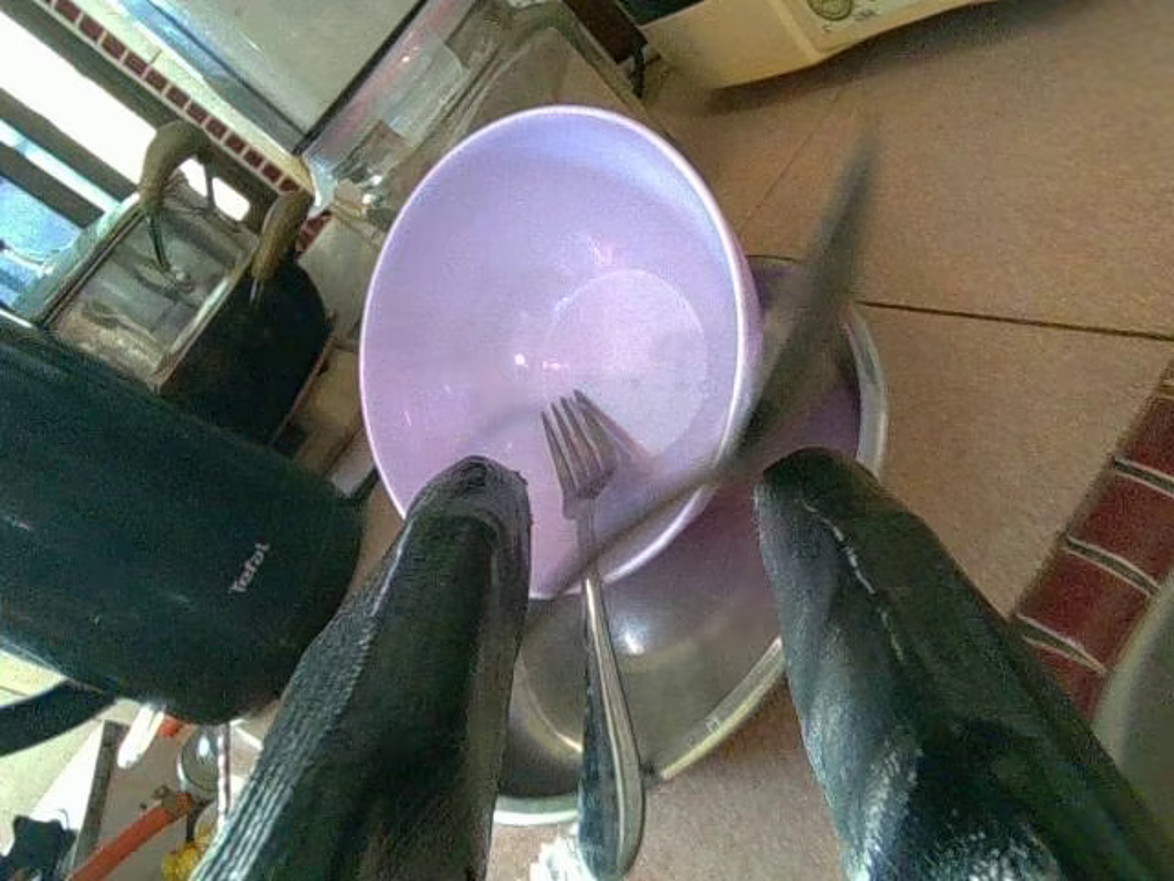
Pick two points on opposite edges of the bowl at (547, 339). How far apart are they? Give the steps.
Real size ≈ 12.5 cm
Edge pixels: (421, 185), (665, 485)
Size in the image = √((665 − 421)² + (485 − 185)²) = 387 px
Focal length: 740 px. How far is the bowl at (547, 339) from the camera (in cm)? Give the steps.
Depth = focal length × real size ÷ size in the image = 740 × 12.5 ÷ 387 = 23.9 cm
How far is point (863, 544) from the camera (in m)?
0.072
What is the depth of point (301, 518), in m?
0.397
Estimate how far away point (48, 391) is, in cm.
34.2
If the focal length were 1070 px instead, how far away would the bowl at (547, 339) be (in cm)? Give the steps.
Depth = focal length × real size ÷ size in the image = 1070 × 12.5 ÷ 387 = 34.6 cm
